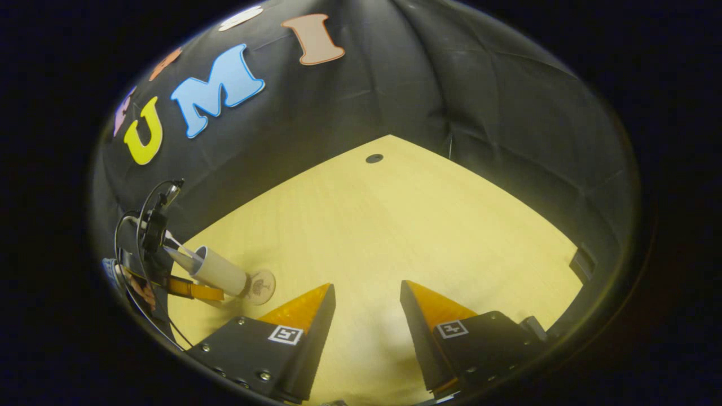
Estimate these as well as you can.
pixel [278, 162] camera distance = 60 cm
pixel [331, 203] vs pixel [365, 150] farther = pixel [365, 150]
excess range of pixel [230, 240] relative to pixel [380, 285] = 22 cm
less depth (pixel [435, 246] vs pixel [417, 120]) = pixel [435, 246]
line length pixel [365, 150] to pixel [278, 162] = 32 cm
pixel [380, 285] → pixel [417, 120] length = 66 cm
